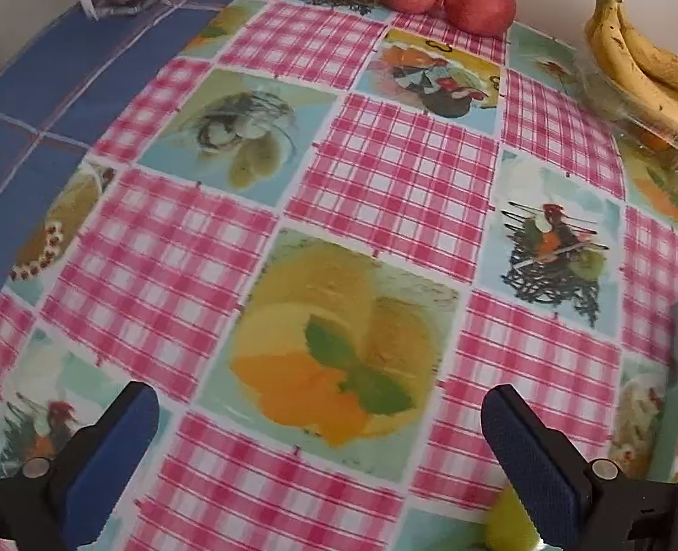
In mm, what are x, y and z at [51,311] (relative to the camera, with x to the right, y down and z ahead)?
(-185, 24, 200)

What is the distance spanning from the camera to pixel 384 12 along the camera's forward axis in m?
0.350

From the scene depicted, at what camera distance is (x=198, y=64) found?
0.295 m

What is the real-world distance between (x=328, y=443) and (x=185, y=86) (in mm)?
293

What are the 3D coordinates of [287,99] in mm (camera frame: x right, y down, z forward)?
(-39, -137, 279)

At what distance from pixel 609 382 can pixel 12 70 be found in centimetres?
68.0

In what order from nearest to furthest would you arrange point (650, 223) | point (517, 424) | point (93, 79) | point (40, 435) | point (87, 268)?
point (517, 424) → point (40, 435) → point (87, 268) → point (650, 223) → point (93, 79)

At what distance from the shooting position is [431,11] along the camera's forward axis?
366 mm

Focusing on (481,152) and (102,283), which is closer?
(102,283)

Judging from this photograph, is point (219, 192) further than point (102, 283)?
Yes

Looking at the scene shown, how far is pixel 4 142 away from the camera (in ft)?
0.840

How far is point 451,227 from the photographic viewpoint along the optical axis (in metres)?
0.244

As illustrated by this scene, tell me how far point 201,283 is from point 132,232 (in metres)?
0.065

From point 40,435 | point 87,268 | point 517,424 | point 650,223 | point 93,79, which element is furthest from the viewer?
point 93,79

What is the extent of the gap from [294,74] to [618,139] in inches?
12.60

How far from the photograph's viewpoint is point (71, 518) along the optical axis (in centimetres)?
5.2

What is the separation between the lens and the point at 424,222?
24.4cm

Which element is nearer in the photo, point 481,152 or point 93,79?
point 481,152

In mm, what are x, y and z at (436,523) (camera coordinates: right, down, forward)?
(54, 131, 172)

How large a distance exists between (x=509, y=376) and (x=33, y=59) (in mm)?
584

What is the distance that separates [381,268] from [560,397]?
13.9cm

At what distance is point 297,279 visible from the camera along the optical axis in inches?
8.75

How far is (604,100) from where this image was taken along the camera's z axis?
28.2 cm
